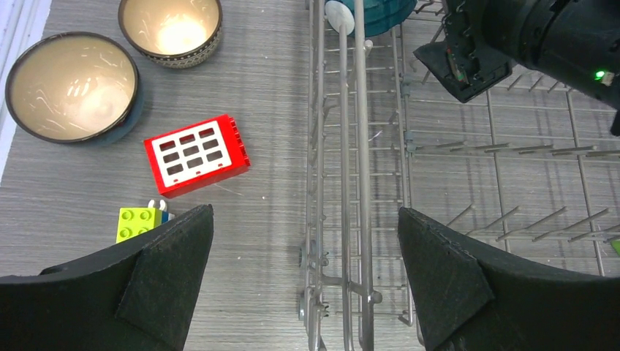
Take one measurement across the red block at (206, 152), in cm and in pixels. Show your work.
Real size ≈ 9.9 cm
Edge pixels: (152, 171), (241, 141)
Size in pixels = sqrt((241 - 152)^2 + (171 - 141)^2) = 94 px
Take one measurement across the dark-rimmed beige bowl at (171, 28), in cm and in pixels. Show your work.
Real size ≈ 10.4 cm
Edge pixels: (123, 34), (221, 34)
Size in pixels = 221 - 123 = 98 px
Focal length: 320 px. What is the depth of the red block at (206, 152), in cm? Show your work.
Depth = focal length * real size / size in pixels = 320 * 9.9 / 94 = 33.7 cm
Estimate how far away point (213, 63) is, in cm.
40.5
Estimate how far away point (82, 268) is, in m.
0.076
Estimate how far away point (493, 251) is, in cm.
9.2
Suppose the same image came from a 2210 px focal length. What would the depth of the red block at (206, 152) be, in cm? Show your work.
Depth = focal length * real size / size in pixels = 2210 * 9.9 / 94 = 232.8 cm
